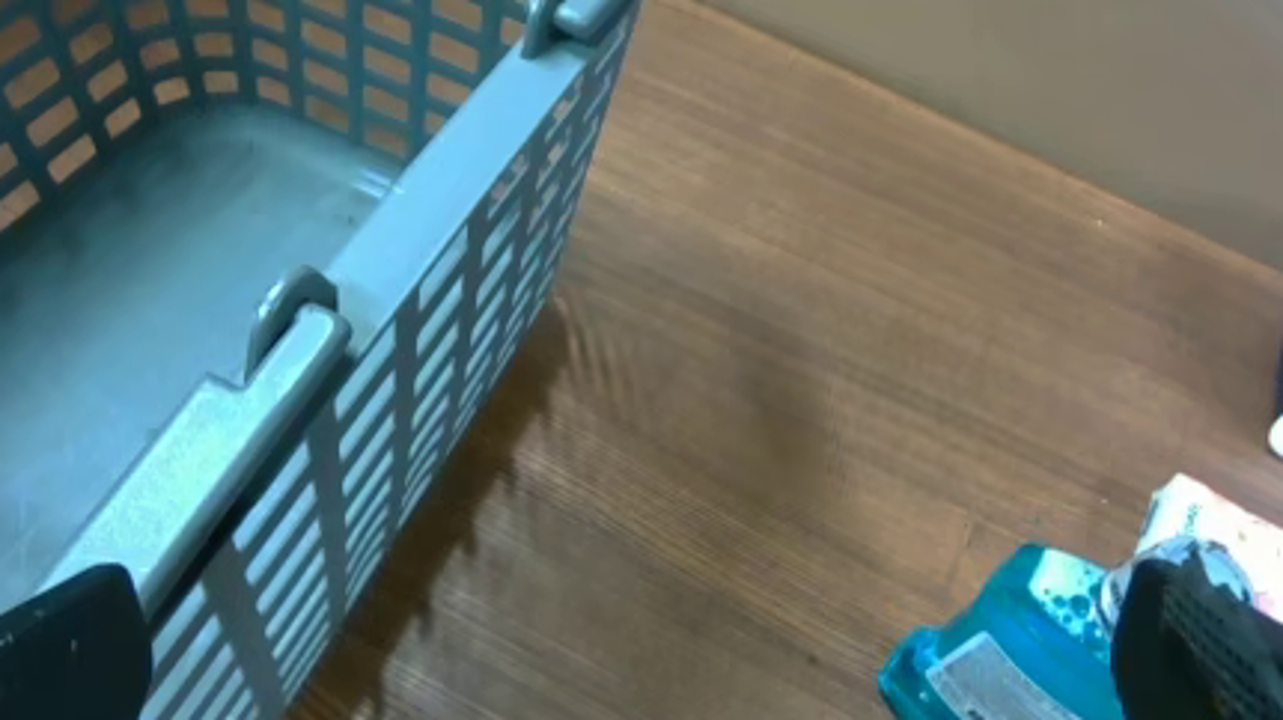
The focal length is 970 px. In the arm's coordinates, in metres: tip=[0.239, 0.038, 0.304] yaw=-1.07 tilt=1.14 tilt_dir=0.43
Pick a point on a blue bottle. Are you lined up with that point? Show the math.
Blue bottle: pixel (995, 679)
Going straight down, the gripper lands: below the image
Error right in the image ~ 0.170 m
Error up in the image ~ 0.070 m
Image right, in the arm's axes = (cos(yaw), sin(yaw)) = (cos(-1.07), sin(-1.07)) = (0.480, -0.877)
Image up, in the arm's axes = (-sin(yaw), cos(yaw)) = (0.877, 0.480)
Move = error right * image right + error up * image up = 0.170 * (0.480, -0.877) + 0.070 * (0.877, 0.480) = (0.143, -0.115) m
Target = tip + move = (0.239, 0.038) + (0.143, -0.115) = (0.382, -0.077) m
Distance to move = sqrt(0.143**2 + (-0.115)**2) = 0.184 m
Lined up (within 0.02 m)? 0.184 >= 0.02, so no
